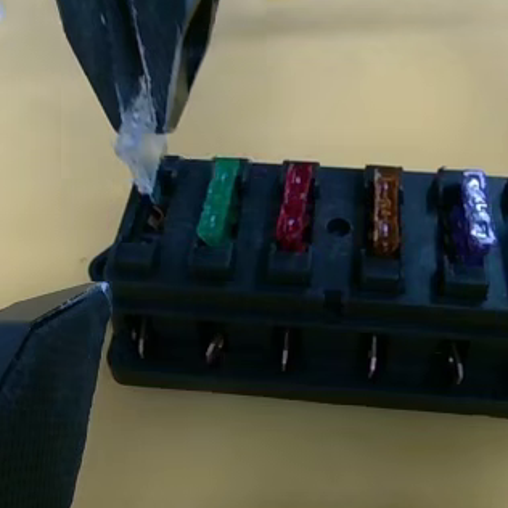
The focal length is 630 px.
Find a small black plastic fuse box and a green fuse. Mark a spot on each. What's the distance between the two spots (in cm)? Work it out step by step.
Small black plastic fuse box: at (418, 328), depth ≈ 12.2 cm
Green fuse: at (222, 195), depth ≈ 13.2 cm
Gap in the image plane ≈ 4.7 cm
Depth gap = 13.2 - 12.2 = 1.0 cm
Straight-line distance = sqrt(gap in the image plane^2 + depth gap^2) = sqrt(4.7^2 + 1.0^2) = 4.8 cm
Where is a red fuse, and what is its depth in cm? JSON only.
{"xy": [293, 219], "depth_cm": 12.6}
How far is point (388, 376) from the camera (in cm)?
13.2
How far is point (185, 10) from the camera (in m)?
0.097
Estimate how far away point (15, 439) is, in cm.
6.7
